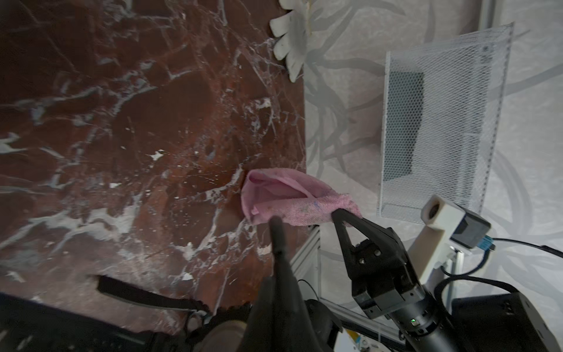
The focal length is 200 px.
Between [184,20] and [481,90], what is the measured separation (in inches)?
21.39

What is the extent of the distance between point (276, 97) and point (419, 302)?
1.298 ft

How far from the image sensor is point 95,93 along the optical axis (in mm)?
181

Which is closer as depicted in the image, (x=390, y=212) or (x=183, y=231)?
(x=183, y=231)

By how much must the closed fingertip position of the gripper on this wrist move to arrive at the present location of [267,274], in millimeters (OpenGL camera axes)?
(-30, -160, -352)

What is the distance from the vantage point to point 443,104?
0.440 m

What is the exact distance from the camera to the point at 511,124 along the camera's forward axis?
0.409 meters

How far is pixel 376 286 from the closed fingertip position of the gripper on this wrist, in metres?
0.180

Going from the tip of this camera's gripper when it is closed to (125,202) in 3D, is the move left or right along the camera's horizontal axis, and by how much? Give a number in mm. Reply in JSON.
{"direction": "left", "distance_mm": 163}

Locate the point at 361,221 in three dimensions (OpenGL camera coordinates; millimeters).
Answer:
(99, -53, -242)

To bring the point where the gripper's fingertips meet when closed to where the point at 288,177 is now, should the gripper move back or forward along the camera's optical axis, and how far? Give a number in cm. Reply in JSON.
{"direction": "forward", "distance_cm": 18.4}

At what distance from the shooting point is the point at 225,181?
1.057ft

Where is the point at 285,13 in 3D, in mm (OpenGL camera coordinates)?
(11, 331, -432)

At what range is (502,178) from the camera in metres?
0.433

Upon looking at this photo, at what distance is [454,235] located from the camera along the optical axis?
0.664 ft

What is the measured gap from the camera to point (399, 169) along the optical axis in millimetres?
471

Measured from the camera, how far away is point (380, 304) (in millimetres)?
214

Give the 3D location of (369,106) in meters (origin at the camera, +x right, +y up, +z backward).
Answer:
(0.246, 0.177, -0.541)

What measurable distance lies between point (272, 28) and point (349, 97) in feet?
0.932

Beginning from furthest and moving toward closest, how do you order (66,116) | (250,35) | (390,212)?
(390,212), (250,35), (66,116)

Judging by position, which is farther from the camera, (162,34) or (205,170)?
(205,170)

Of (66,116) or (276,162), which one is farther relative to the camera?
(276,162)

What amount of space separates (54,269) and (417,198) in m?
0.633

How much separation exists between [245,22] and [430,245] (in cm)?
40.3

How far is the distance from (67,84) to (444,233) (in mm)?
374

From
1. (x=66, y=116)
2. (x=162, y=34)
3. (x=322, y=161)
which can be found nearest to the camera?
(x=66, y=116)

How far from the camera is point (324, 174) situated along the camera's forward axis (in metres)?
0.654
